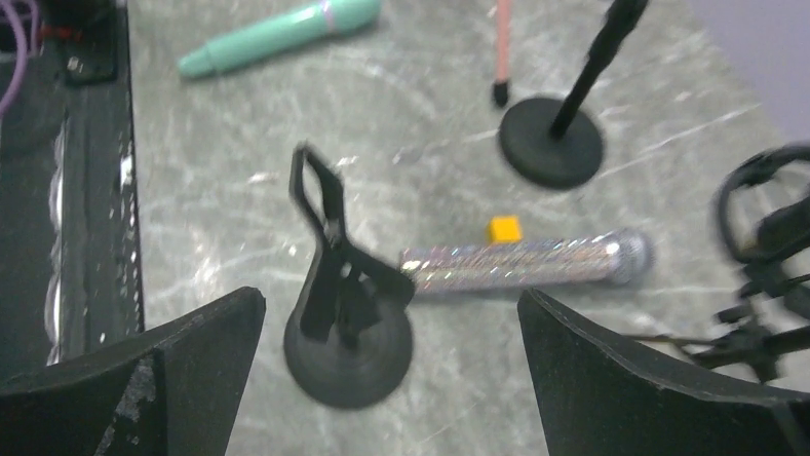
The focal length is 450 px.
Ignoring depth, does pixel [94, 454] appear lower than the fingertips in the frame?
Yes.

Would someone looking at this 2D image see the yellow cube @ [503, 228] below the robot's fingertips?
No.

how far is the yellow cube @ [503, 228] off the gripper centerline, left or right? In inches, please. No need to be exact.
Approximately 4 inches to the right.

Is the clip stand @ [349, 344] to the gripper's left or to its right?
Pretty sure it's left.

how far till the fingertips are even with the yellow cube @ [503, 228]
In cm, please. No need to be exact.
I'd say 20 centimeters.

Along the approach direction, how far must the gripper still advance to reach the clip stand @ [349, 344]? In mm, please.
About 94 millimeters along the axis.

